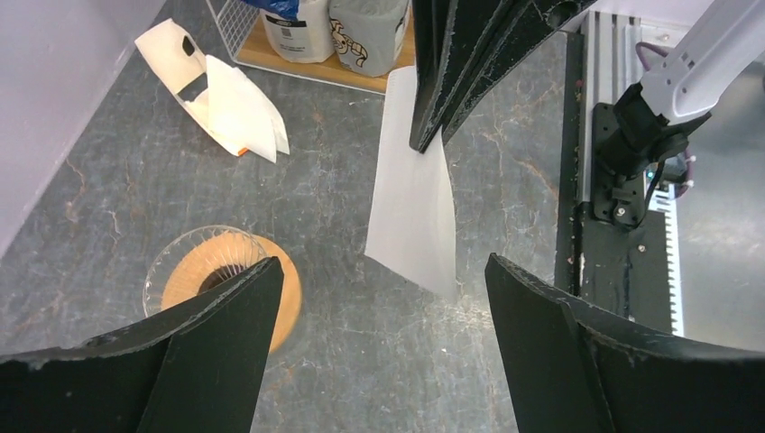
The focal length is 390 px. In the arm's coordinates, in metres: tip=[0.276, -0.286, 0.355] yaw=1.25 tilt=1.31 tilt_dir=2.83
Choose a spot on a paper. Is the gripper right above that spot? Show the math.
Paper: at (410, 234)
Where the gripper would land: (393, 353)
Error right in the picture ≈ 0.010 m
Error up in the picture ≈ 0.019 m
Picture right, in the arm's axes = (cos(yaw), sin(yaw)) = (cos(1.25), sin(1.25)) = (0.315, 0.949)
Picture up, in the arm's axes = (-sin(yaw), cos(yaw)) = (-0.949, 0.315)
Move = error right · picture right + error up · picture up = 0.010 · (0.315, 0.949) + 0.019 · (-0.949, 0.315) = (-0.015, 0.015) m
Target = tip + move = (0.276, -0.286) + (-0.015, 0.015) = (0.261, -0.271) m
Distance to move = √((-0.015)² + 0.015²) = 0.021 m
Lined up (within 0.02 m)? 0.021 ≥ 0.02, so no
